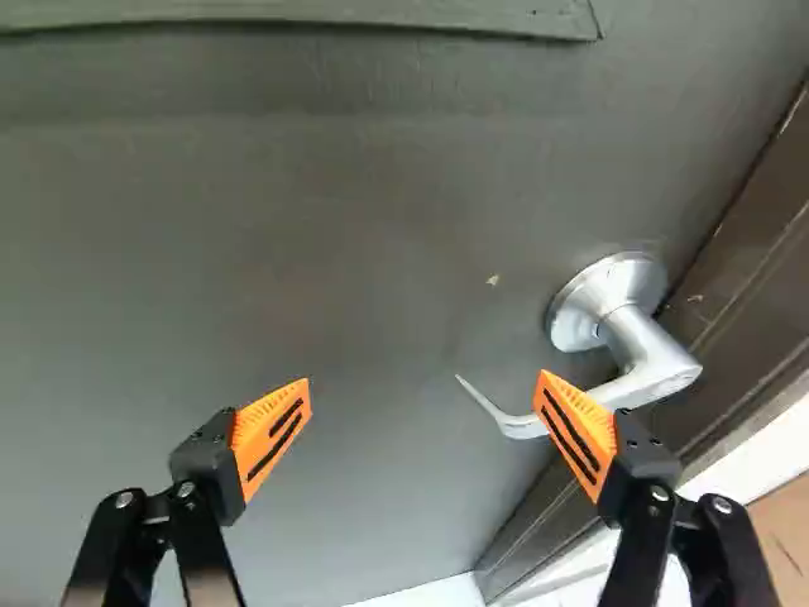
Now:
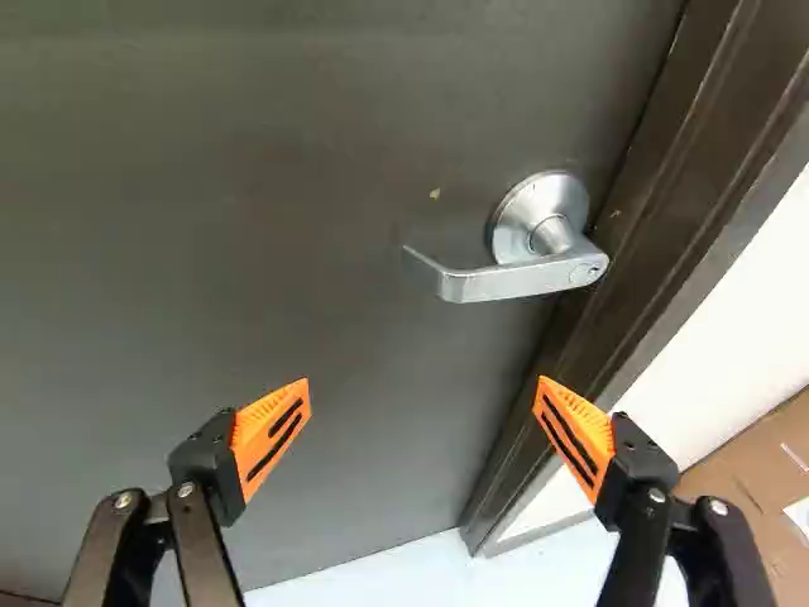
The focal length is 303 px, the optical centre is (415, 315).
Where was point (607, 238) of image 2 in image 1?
[681, 322]
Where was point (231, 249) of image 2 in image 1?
[259, 344]
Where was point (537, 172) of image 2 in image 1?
[612, 255]
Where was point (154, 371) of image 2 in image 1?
[168, 456]
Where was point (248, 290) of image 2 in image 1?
[274, 380]
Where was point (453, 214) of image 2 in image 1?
[509, 299]
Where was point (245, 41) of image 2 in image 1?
[288, 134]
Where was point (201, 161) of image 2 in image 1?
[229, 261]
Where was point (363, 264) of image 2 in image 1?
[403, 351]
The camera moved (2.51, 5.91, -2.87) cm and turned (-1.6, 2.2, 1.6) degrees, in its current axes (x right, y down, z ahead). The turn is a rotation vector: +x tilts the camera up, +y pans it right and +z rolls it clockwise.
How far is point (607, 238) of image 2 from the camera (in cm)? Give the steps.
Match in image 1: (681, 322)
Lens distortion: small
Corrected for the turn = (681, 322) rotated by (1.6, -2.2, -1.6) degrees = (661, 306)
Shift in y = 306 - 238 = 68 px
Pixels from centre = 306 - 315 = -9 px
Depth = (focal length · move down - pixels from centre · move ahead) / shift = (303 · 5.91 - (-9) · (-2.87)) / 68 = (1790.73 - 25.83) / 68 = 1764.9 / 68 = 26.0 cm
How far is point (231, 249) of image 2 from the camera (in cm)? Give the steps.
Match in image 1: (259, 344)
Lens distortion: small
Corrected for the turn = (259, 344) rotated by (1.6, -2.2, -1.6) degrees = (245, 341)
Shift in y = 341 - 249 = 92 px
Pixels from centre = 341 - 315 = 26 px
Depth = (focal length · move down - pixels from centre · move ahead) / shift = (303 · 5.91 - 26 · (-2.87)) / 92 = (1790.73 - (-74.62)) / 92 = 1865.35 / 92 = 20.3 cm
